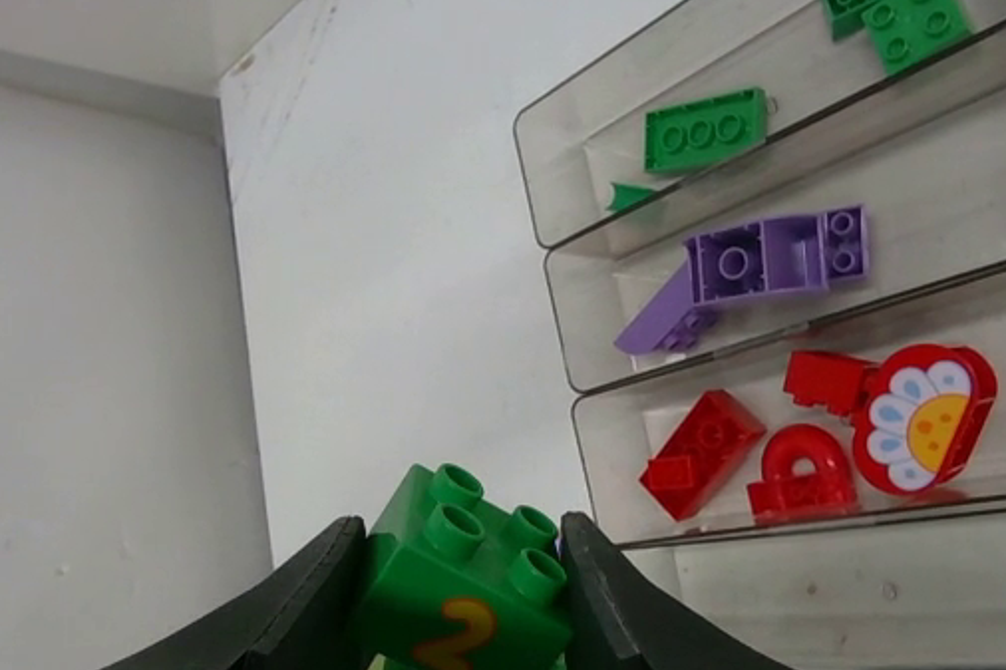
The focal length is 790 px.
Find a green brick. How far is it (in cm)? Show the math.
Location: (690, 136)
Edge pixels: (646, 146), (766, 118)
Apparent span = √((766 - 646)² + (146 - 118)²) = 123 px
Actual span ≈ 6.6 cm
Distance = focal length × actual span / apparent span = 790 × 6.6 / 123 = 42.4 cm
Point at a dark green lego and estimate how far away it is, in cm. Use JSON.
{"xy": [464, 577], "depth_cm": 12.3}
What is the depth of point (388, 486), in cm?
62.4
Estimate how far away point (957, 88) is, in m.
0.311
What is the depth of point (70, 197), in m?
0.749
